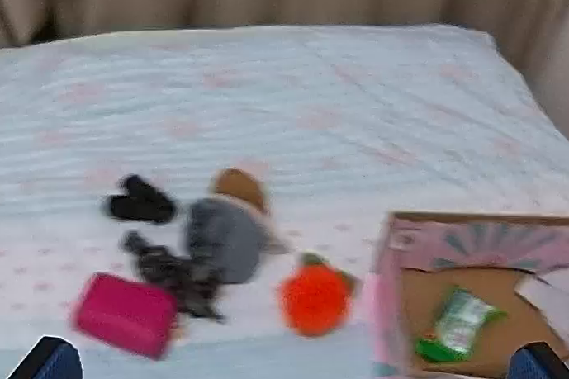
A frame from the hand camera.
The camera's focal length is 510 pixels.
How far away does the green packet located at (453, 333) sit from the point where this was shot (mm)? 514 millimetres.
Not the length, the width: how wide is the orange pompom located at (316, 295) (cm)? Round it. 8 centimetres.
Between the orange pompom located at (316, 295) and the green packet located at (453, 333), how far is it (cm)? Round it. 15 centimetres.
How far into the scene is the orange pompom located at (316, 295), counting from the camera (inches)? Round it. 21 inches.
